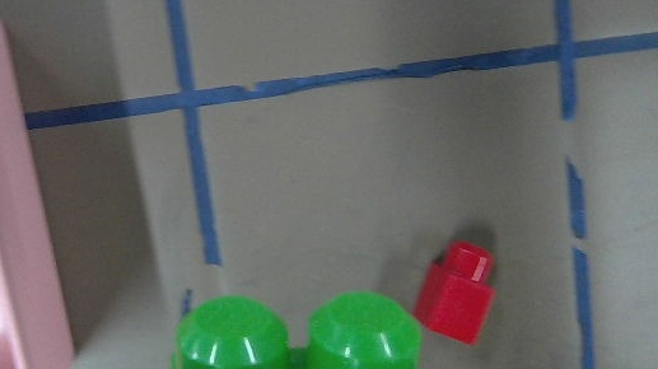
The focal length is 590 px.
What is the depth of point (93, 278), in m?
0.371
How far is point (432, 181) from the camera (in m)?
0.372
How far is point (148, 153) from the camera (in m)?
0.362
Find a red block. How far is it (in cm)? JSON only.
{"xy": [456, 298], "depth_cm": 36.4}
